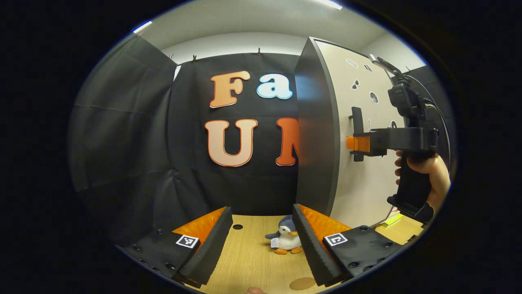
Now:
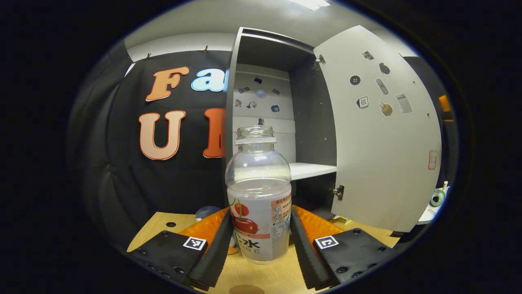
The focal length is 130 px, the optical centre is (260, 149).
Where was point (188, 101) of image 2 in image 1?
[257, 109]
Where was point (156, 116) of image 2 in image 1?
[225, 123]
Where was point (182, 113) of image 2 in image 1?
[254, 122]
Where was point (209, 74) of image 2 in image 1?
[272, 80]
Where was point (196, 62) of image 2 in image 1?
[254, 66]
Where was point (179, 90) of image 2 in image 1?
[245, 96]
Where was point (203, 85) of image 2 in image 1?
[269, 91]
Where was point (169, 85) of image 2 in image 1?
[232, 91]
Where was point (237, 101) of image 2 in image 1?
hidden
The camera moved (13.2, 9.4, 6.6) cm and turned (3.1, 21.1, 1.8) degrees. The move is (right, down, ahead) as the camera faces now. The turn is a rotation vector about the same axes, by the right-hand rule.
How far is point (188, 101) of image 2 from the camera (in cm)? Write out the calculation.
In image 1: (257, 109)
Lens distortion: too large to triangulate
Estimated depth ≈ 63.3 cm
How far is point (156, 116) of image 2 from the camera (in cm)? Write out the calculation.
In image 1: (225, 123)
Lens distortion: too large to triangulate
Estimated depth ≈ 55.3 cm
